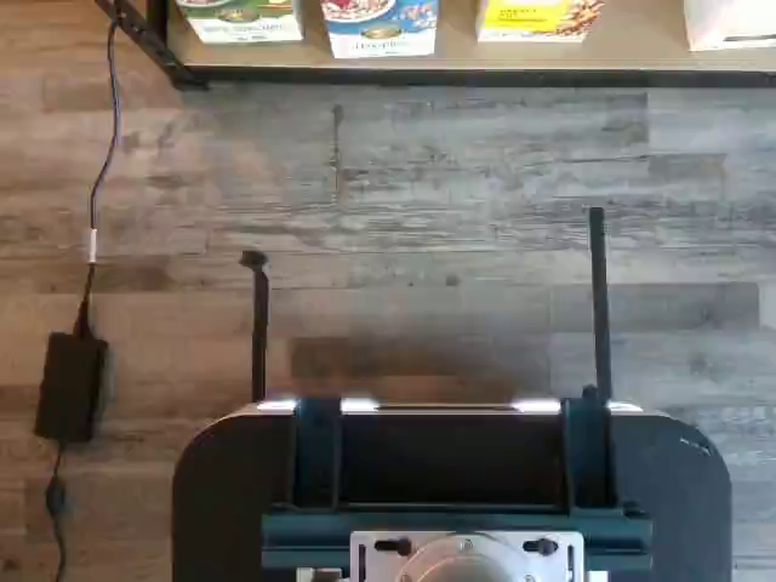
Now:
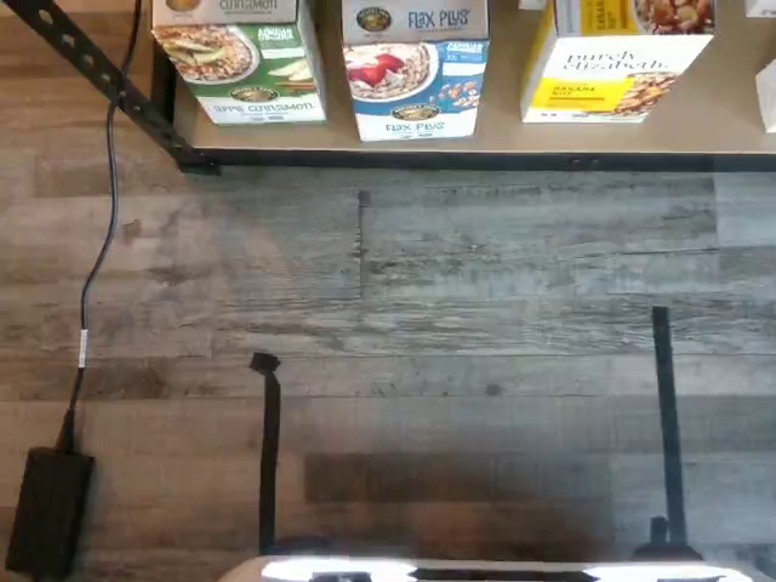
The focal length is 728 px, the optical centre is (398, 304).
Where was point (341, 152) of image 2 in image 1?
[316, 69]
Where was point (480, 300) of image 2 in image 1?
[441, 203]
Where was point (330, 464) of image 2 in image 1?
[312, 346]
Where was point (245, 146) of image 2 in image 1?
[231, 63]
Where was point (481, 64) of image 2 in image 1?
out of view
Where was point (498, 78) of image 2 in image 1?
[456, 2]
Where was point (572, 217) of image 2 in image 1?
[523, 129]
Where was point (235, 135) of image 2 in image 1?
[222, 53]
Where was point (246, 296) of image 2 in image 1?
[236, 201]
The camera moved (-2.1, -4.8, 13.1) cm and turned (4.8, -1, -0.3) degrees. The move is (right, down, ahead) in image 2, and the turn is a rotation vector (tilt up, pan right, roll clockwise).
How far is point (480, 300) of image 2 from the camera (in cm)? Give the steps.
Match in image 1: (441, 203)
Lens distortion: small
With the camera's turn undone = (441, 203) rotated by (-4.8, 1, 0.3) degrees = (454, 265)
Parallax in y = 265 - 300 = -35 px
Pixels from centre = 265 - 304 = -39 px
Depth = (focal length × move down - pixels from centre × move ahead) / parallax = (728 × (-4.8) - (-39) × 13.1) / (-35) = (-3494.4 - (-510.9)) / (-35) = -2983.5 / (-35) = 85.2 cm
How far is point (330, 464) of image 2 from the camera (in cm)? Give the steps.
Match in image 1: (312, 346)
Lens distortion: small
With the camera's turn undone = (312, 346) rotated by (-4.8, 1, 0.3) degrees = (324, 407)
Parallax in y = 407 - 464 = -57 px
Pixels from centre = 407 - 304 = 103 px
Depth = (focal length × move down - pixels from centre × move ahead) / parallax = (728 × (-4.8) - 103 × 13.1) / (-57) = (-3494.4 - 1349.3) / (-57) = -4843.7 / (-57) = 85.0 cm
